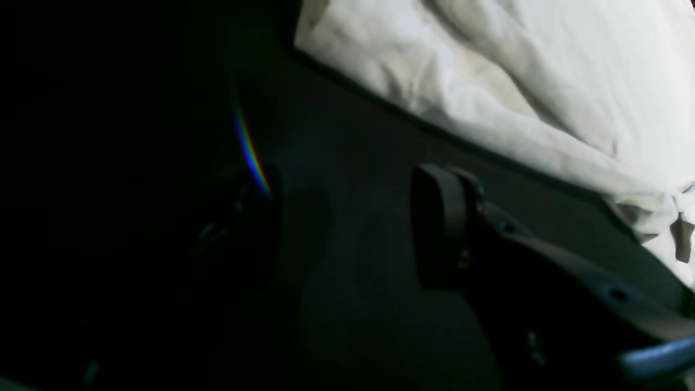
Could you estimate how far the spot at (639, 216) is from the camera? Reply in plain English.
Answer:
About 258 millimeters.
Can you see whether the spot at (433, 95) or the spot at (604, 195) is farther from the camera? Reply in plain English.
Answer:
Farther: the spot at (604, 195)
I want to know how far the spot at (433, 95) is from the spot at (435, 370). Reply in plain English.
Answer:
About 158 millimeters.
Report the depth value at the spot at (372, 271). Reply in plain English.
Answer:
About 157 millimeters from the camera.
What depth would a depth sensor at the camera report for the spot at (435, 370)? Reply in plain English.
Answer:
Somewhere near 173 millimeters.
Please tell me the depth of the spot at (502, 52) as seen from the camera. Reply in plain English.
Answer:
188 millimeters.
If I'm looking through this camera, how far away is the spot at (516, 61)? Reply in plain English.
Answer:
I'd say 193 millimeters.
